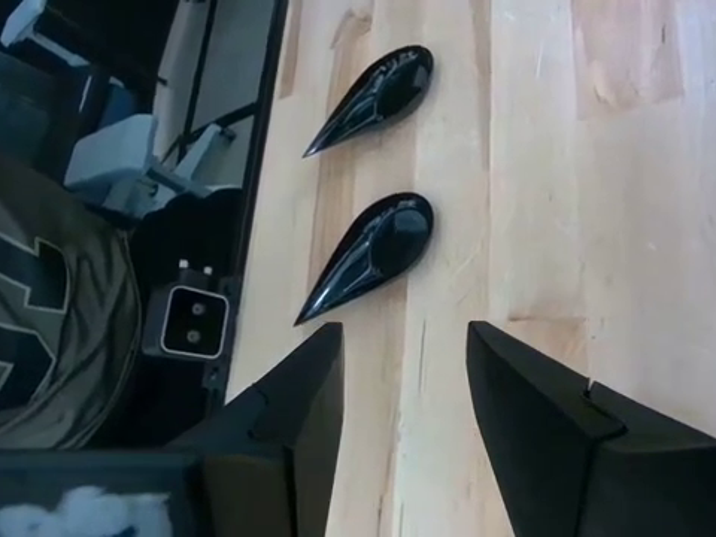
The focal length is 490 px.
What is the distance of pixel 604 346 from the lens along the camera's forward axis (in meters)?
0.192

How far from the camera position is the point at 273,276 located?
332 millimetres

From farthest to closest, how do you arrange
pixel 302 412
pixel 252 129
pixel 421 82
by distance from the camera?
pixel 252 129
pixel 421 82
pixel 302 412

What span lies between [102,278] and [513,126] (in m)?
0.606

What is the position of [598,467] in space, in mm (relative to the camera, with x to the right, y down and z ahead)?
(30, 25, 60)

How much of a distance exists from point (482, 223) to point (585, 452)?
18.9 cm

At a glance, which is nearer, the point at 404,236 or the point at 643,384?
the point at 643,384

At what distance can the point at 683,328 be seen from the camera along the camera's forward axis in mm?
176

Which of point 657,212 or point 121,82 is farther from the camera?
point 121,82

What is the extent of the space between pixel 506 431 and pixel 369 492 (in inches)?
7.00

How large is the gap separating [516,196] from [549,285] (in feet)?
0.158

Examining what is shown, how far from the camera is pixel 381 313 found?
0.875 ft

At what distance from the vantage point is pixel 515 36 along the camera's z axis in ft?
0.850

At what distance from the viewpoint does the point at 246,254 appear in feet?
1.172

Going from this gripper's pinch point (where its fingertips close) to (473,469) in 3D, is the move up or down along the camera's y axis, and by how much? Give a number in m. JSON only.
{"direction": "down", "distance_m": 0.070}

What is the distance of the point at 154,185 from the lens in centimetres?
86.0

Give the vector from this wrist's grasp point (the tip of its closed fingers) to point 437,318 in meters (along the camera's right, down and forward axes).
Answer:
(0.027, 0.007, 0.135)

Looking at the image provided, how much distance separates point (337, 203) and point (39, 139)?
1721 mm

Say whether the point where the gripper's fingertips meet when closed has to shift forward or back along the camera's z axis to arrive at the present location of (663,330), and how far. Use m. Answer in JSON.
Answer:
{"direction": "forward", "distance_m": 0.072}

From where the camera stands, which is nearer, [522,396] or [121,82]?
[522,396]

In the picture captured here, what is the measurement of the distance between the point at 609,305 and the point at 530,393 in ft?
0.461

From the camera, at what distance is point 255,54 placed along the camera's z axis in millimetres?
2084

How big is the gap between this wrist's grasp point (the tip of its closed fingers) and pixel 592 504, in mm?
52

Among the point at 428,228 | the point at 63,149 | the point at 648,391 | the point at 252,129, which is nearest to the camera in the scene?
the point at 648,391

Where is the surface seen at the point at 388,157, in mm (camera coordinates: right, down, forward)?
(19, -67, 295)

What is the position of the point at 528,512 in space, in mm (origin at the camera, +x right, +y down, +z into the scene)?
(28, 40, 78)

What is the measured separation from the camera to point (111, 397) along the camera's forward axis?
2.161ft
